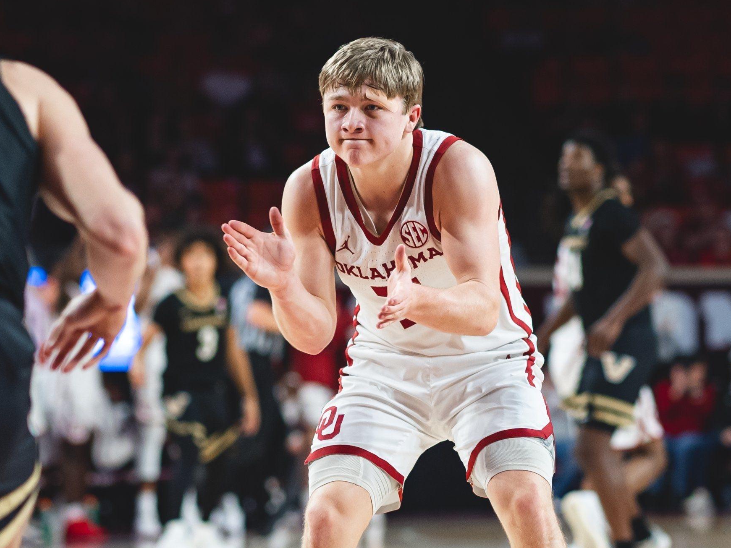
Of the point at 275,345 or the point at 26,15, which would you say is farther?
the point at 26,15

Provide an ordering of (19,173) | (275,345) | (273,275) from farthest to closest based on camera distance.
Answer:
(275,345)
(273,275)
(19,173)

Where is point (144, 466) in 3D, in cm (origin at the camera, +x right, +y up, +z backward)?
(-176, -154, -1508)

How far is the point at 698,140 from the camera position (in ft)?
72.4

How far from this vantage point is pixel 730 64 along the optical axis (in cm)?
2319

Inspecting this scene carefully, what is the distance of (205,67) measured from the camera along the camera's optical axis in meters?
22.9

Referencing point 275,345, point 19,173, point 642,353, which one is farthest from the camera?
point 275,345

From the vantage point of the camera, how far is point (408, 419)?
188 inches

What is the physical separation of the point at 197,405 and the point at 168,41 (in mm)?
12075

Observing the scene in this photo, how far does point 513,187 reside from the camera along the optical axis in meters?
21.6

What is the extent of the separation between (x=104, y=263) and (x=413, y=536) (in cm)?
1199

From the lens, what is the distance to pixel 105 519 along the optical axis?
633 inches

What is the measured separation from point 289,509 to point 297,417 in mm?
890

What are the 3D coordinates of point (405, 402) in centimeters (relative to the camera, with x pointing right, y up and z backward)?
(10, -32, -477)

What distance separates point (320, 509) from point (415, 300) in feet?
2.03

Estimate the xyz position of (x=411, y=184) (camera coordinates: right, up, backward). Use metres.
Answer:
(0.11, 0.22, -4.67)

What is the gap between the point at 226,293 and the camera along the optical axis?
12131 mm

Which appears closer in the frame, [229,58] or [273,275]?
[273,275]

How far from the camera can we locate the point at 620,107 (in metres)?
22.4

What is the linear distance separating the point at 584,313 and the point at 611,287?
204 millimetres

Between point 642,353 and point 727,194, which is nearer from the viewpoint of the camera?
point 642,353

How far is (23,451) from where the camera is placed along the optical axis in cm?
319

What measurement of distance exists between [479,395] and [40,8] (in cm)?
1931
